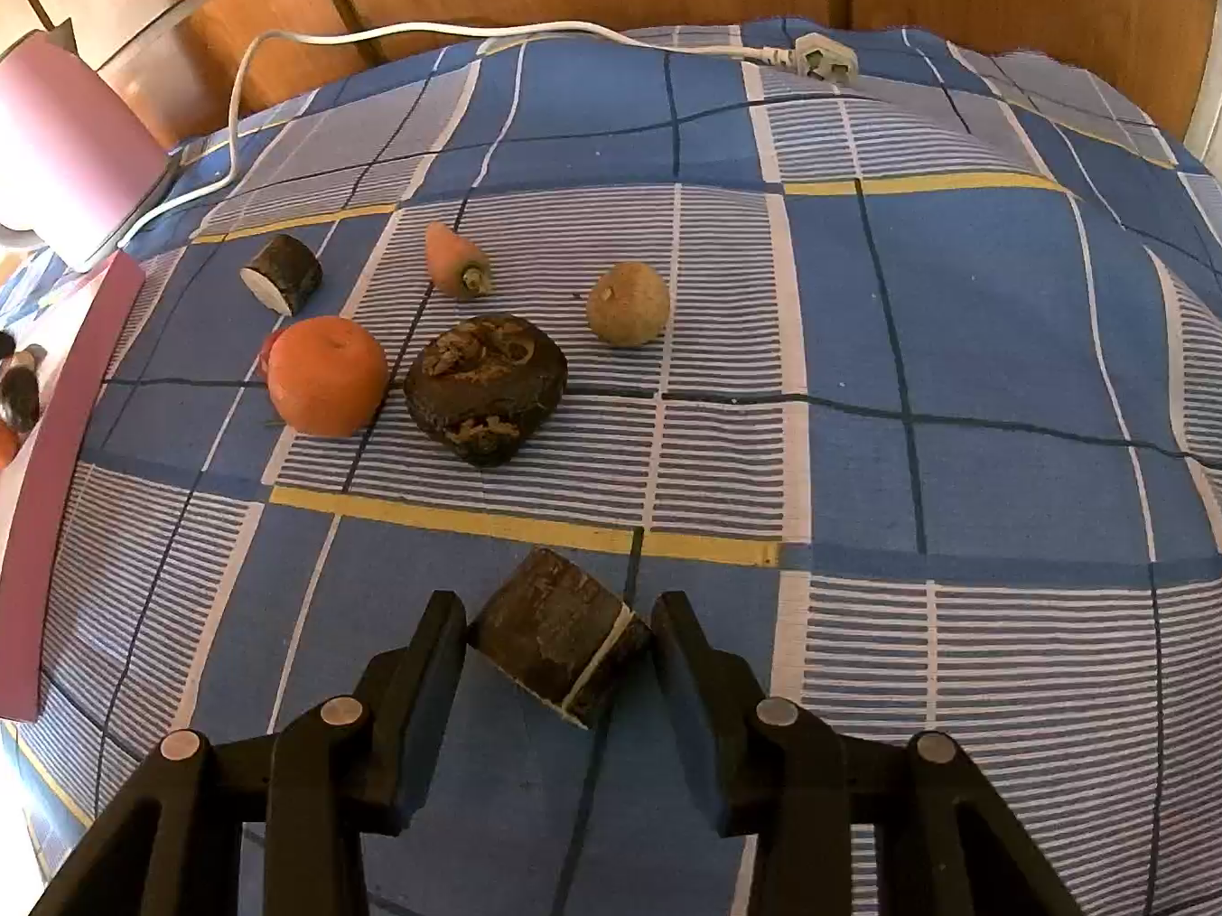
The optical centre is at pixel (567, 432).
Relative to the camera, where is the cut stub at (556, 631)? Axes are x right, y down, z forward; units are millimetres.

[0, 32, 100]

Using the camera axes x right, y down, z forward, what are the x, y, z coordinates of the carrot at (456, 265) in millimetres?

[-36, -69, 188]

